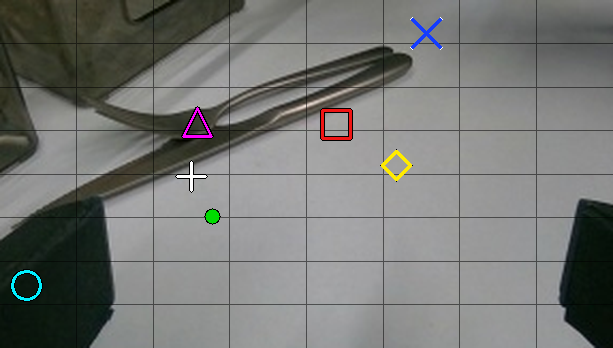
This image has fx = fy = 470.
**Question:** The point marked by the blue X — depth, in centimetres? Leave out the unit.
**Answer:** 33.5

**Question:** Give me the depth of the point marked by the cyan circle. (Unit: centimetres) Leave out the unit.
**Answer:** 6.3

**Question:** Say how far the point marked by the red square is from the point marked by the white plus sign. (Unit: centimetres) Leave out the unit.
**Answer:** 8.3

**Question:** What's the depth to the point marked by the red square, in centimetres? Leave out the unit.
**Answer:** 24.9

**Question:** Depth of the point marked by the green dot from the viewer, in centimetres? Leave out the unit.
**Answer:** 19.6

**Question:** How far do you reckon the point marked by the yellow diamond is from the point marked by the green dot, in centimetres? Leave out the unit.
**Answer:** 9.5

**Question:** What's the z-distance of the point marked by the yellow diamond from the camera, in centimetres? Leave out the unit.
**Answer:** 23.2

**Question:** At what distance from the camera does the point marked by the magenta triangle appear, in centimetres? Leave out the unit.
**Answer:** 23.1

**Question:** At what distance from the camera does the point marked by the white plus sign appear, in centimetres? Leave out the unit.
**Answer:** 21.1

